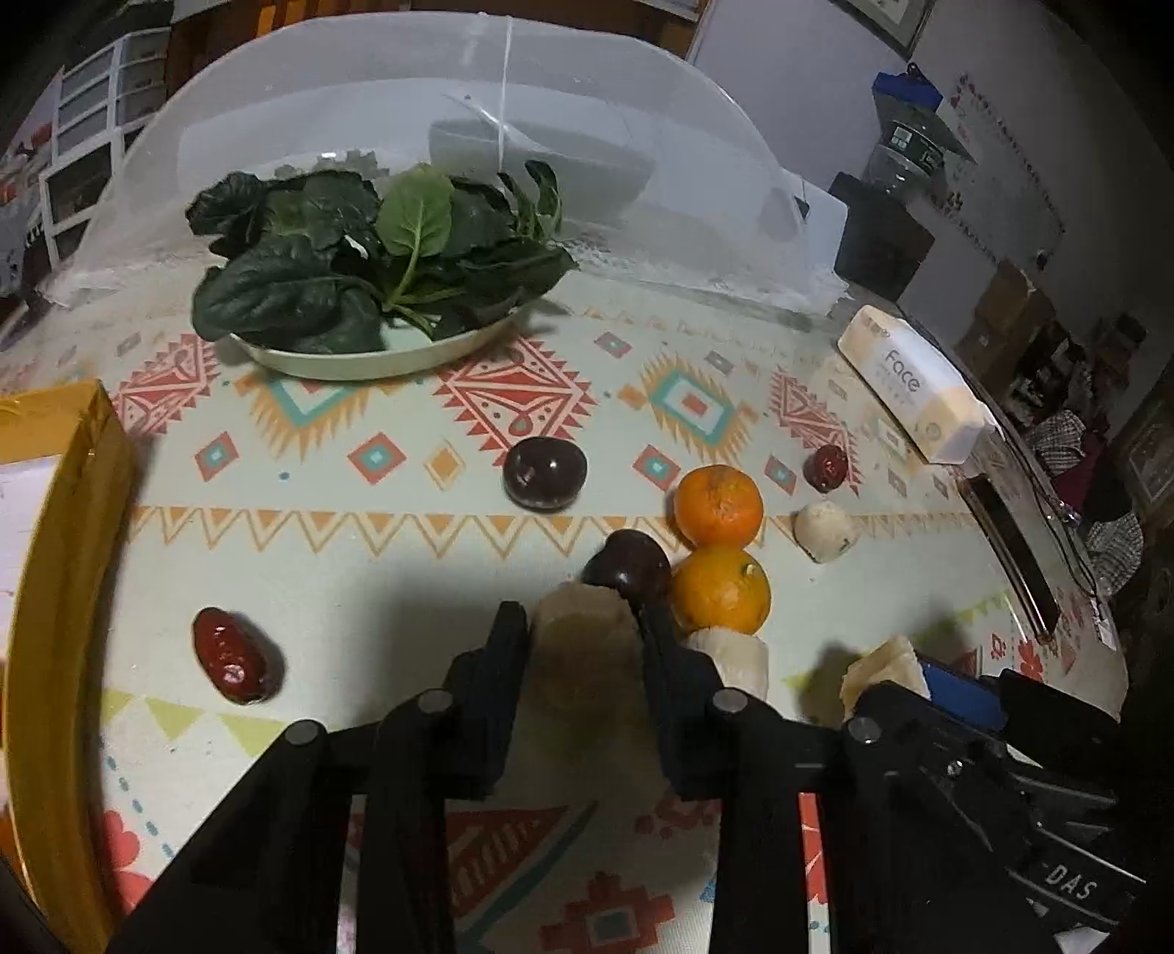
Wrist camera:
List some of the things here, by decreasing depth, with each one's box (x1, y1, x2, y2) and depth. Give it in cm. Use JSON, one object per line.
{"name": "white tissue pack", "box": [838, 306, 988, 464], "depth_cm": 25.7}
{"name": "green leafy vegetable", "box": [525, 159, 563, 241], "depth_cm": 21.4}
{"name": "green leafy vegetable", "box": [499, 172, 537, 238], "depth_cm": 19.6}
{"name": "green leafy vegetable", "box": [414, 239, 575, 339], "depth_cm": 16.7}
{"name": "white plate", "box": [232, 315, 517, 381], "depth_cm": 16.2}
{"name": "green leafy vegetable", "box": [441, 189, 512, 257], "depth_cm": 15.9}
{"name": "green leafy vegetable", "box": [288, 288, 384, 354], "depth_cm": 15.7}
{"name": "green leafy vegetable", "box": [376, 164, 454, 258], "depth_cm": 15.6}
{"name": "orange tangerine", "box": [672, 465, 764, 549], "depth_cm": 14.8}
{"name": "green leafy vegetable", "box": [302, 172, 381, 255], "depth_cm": 14.6}
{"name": "green leafy vegetable", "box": [261, 191, 343, 251], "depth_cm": 14.2}
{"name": "green leafy vegetable", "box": [192, 235, 357, 341], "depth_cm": 12.9}
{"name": "orange tangerine", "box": [671, 545, 771, 636], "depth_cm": 12.3}

